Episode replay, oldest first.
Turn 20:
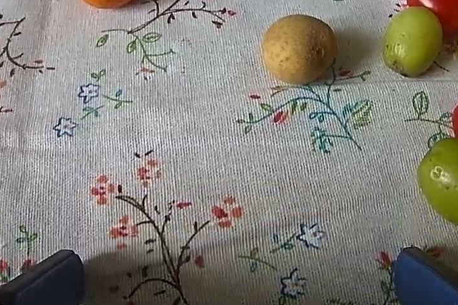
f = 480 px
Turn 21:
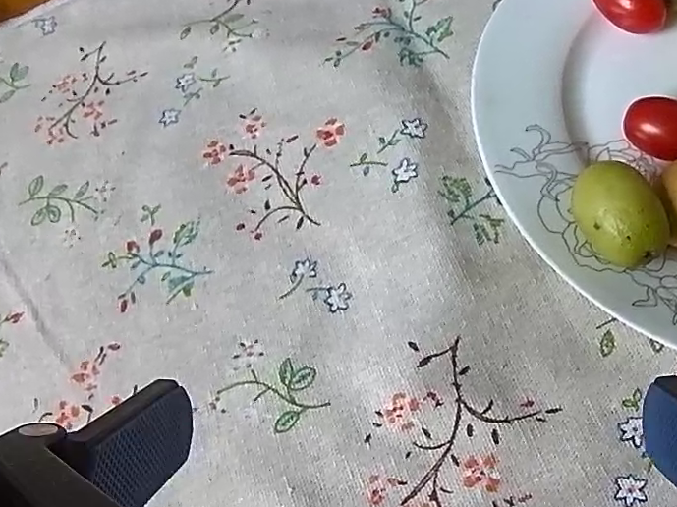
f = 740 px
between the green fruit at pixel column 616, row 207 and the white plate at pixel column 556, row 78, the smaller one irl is the green fruit.
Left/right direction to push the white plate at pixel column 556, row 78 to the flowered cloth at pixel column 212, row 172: left.
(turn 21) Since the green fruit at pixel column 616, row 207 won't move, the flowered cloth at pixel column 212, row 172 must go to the right in the image to meet it.
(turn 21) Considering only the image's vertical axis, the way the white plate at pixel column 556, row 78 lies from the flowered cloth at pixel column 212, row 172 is up.
